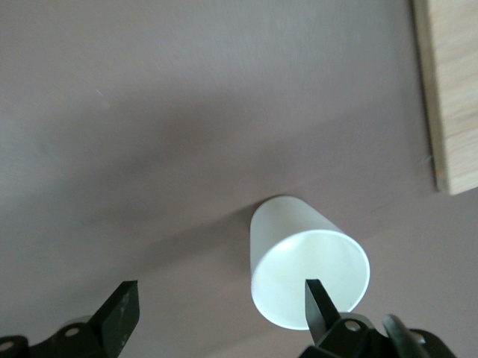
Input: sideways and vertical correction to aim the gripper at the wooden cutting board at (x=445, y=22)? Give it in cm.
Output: You'd go 16.3 centimeters right and 17.0 centimeters up.
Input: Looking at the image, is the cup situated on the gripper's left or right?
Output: The cup? right.
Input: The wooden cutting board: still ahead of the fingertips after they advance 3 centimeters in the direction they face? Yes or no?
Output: yes
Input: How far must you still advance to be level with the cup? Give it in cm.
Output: That'd be 9.1 centimeters.
